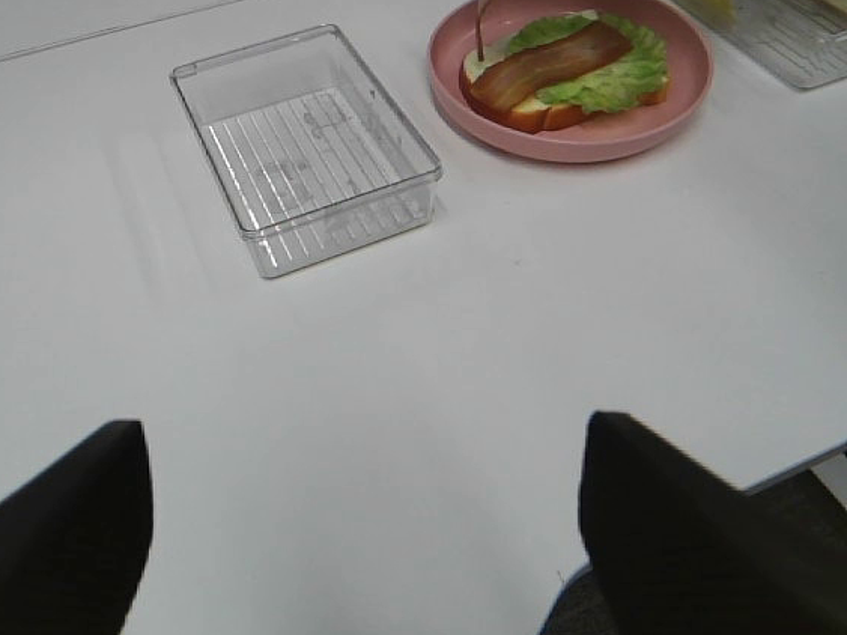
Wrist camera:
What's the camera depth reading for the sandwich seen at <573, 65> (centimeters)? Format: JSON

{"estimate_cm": 54.6}

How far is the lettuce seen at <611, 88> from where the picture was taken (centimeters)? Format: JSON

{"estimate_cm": 53.9}

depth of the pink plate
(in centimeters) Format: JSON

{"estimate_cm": 53.2}

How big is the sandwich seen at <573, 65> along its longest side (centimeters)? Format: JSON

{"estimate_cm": 15.5}

